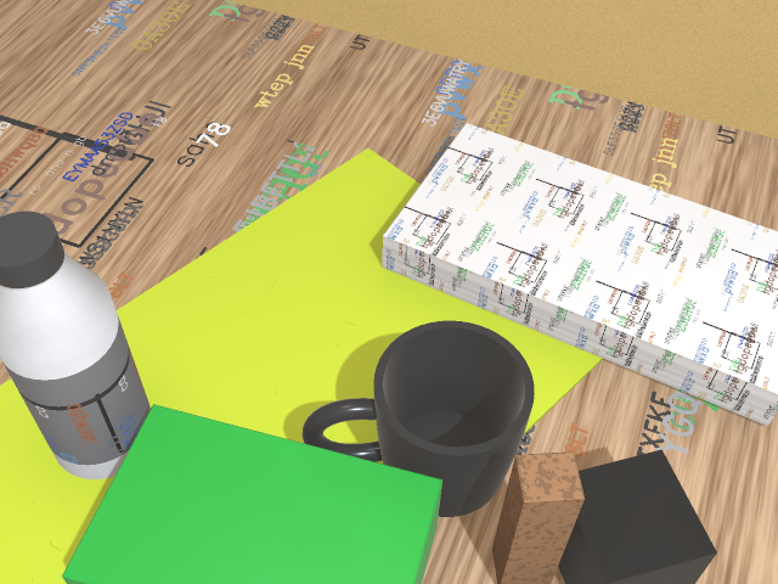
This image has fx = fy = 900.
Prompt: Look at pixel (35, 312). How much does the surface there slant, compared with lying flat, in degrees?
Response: 66 deg

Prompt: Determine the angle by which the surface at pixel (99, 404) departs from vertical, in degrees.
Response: 0 deg

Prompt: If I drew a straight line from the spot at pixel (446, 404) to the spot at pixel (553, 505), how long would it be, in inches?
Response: 5 in

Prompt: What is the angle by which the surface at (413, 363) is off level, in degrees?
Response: 87 deg

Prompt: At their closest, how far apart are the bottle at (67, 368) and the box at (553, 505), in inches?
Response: 7 in

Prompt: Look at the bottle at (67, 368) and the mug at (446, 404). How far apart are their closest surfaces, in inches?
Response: 3 in

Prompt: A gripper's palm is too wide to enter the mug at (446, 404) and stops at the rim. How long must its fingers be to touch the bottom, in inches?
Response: 3 in

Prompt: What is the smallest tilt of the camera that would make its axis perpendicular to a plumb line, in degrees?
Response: 50 deg

